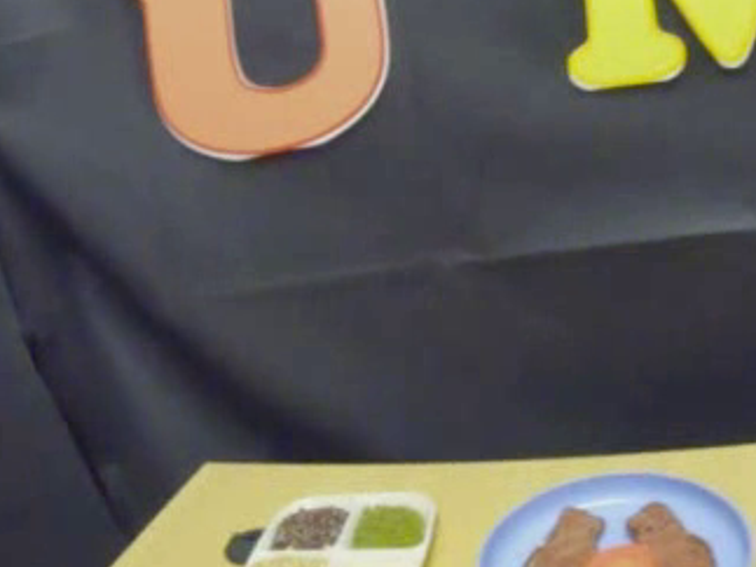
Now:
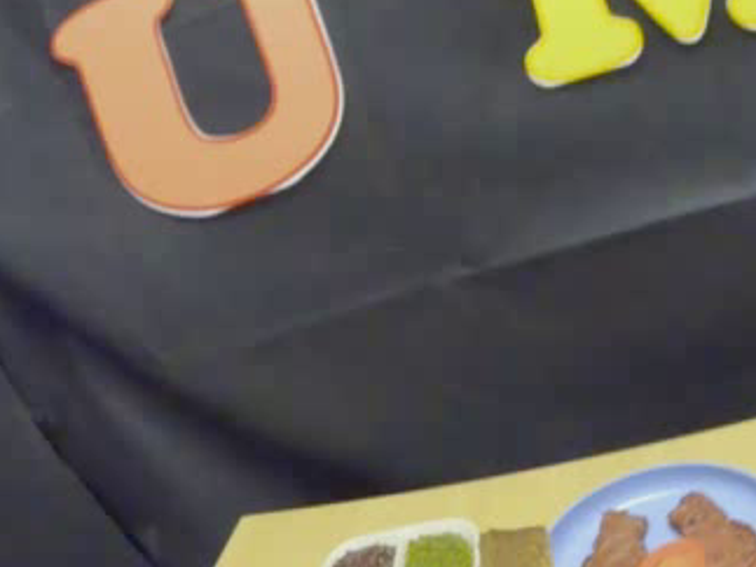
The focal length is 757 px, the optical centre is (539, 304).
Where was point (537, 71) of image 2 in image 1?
[578, 73]
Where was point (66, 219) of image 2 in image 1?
[99, 141]
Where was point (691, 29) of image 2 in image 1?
[734, 54]
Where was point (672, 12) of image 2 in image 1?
[719, 36]
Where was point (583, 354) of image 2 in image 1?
[572, 357]
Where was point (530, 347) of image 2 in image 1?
[520, 341]
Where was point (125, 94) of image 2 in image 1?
[181, 32]
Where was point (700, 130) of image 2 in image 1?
[726, 155]
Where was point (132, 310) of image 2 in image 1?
[141, 244]
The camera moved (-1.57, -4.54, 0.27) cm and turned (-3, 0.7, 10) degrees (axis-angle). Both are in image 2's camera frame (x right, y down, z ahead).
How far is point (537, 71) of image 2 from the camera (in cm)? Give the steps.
Same point in image 1: (578, 73)
Lens distortion: too large to triangulate
Depth by eye ≈ 71.0 cm
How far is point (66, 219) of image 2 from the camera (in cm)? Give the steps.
Same point in image 1: (99, 141)
Lens distortion: too large to triangulate
Depth by eye ≈ 72.4 cm
